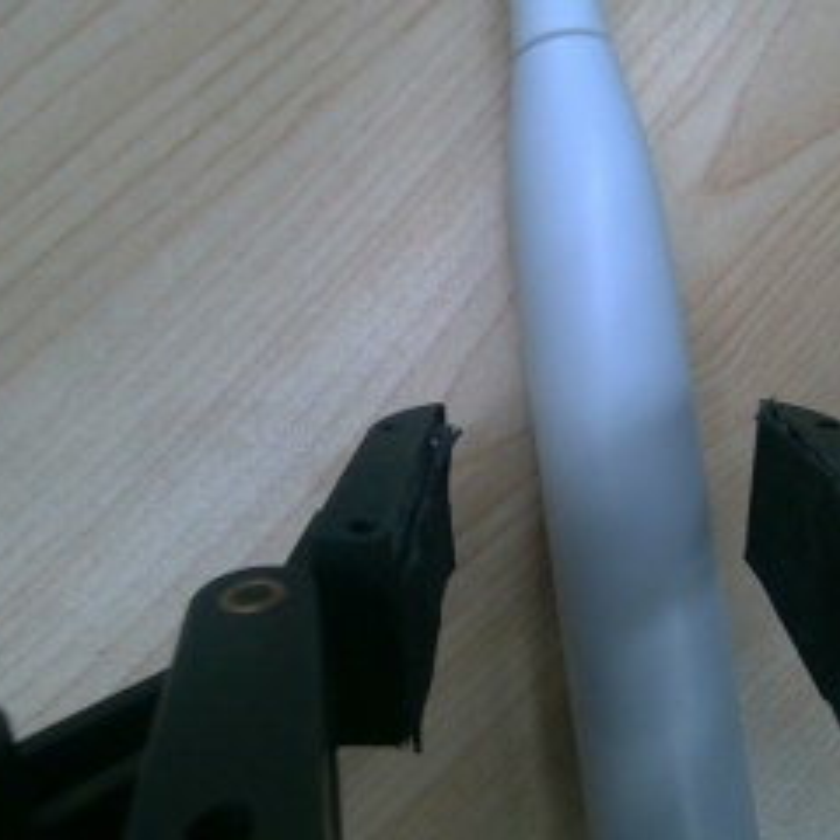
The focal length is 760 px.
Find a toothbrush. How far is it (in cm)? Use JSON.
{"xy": [649, 645], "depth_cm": 10.8}
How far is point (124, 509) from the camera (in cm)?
12.5
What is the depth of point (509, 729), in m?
0.127
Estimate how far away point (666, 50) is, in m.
0.132
